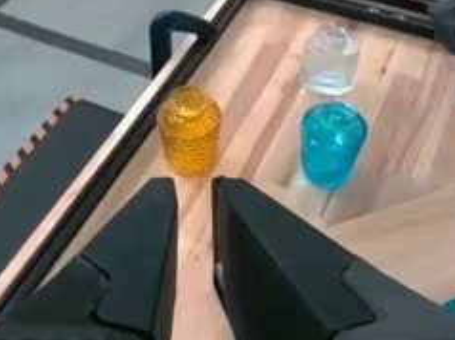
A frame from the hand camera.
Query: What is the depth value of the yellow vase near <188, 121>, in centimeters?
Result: Approx. 67.9 centimeters
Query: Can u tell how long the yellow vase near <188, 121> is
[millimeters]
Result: Approx. 105 millimeters
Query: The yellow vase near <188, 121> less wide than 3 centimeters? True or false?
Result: False
